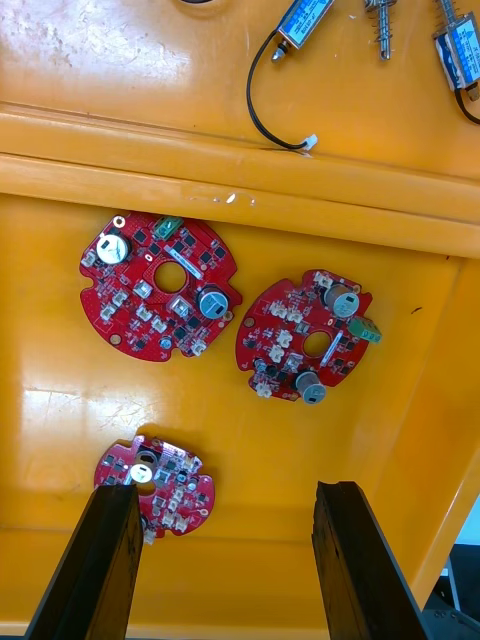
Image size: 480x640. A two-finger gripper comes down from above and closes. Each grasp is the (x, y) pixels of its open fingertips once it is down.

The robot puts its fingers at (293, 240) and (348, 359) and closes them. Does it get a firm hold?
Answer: No

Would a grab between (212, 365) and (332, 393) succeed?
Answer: Yes

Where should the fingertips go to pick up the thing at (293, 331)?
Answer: [[257, 277], [383, 328]]

